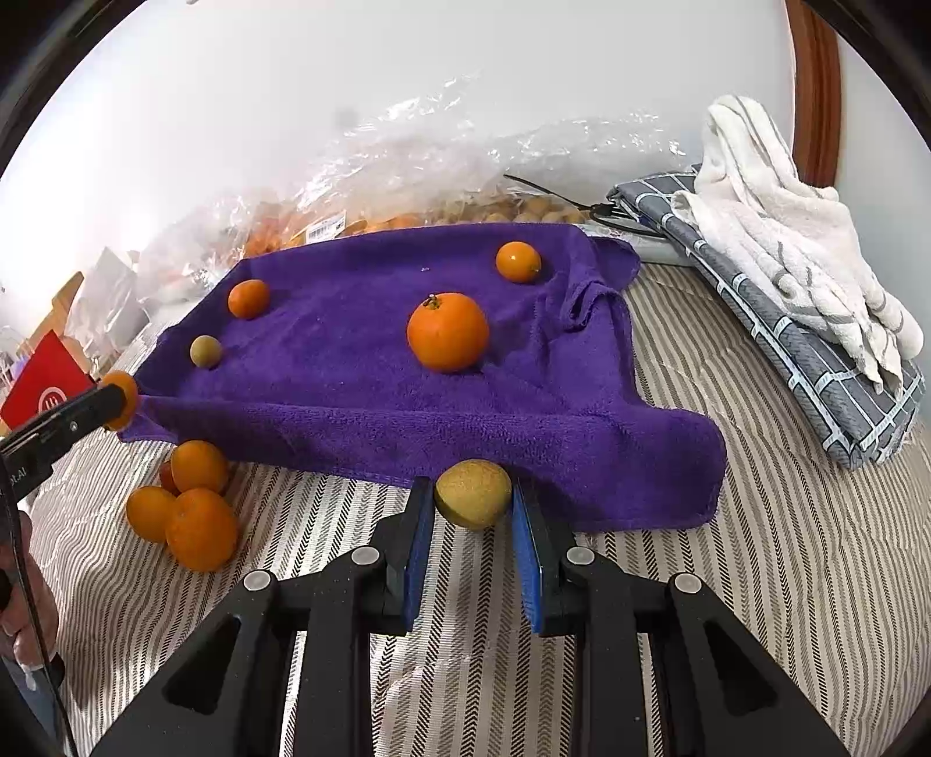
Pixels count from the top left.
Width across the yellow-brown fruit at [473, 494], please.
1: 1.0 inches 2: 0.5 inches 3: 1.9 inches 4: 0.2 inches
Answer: 1
